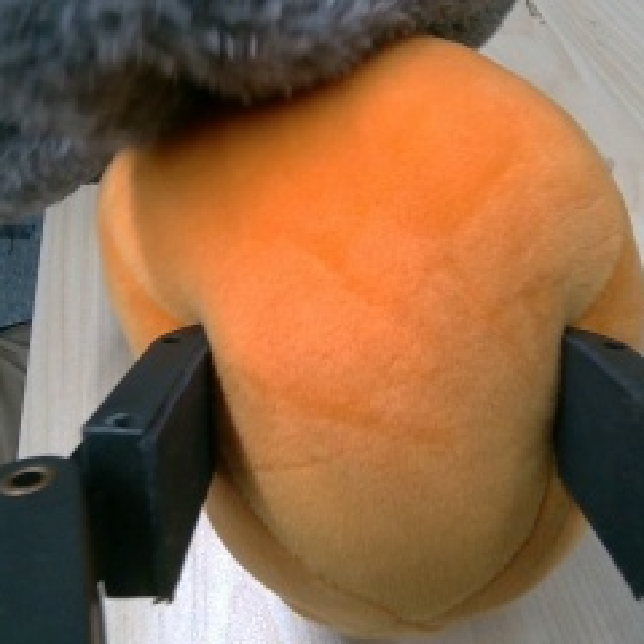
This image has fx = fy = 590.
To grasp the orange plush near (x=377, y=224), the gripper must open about 3 inches.
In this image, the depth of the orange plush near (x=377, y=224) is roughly 3 inches.
